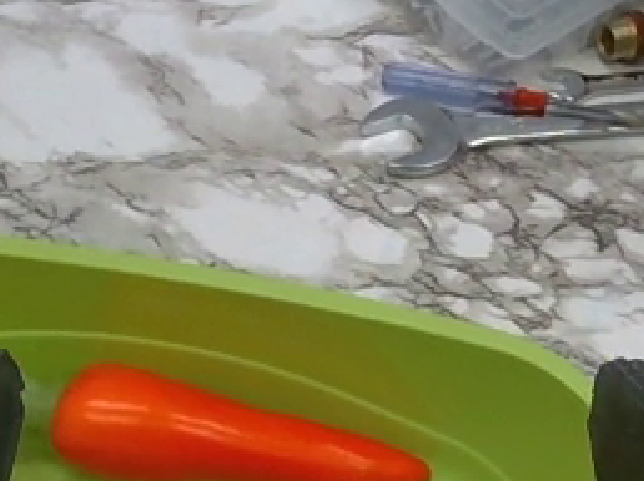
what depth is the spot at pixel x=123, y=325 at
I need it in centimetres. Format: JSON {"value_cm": 37.0}
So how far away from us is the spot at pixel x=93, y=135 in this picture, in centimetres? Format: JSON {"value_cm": 49.2}
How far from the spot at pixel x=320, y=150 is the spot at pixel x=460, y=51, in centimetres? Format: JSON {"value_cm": 10.1}
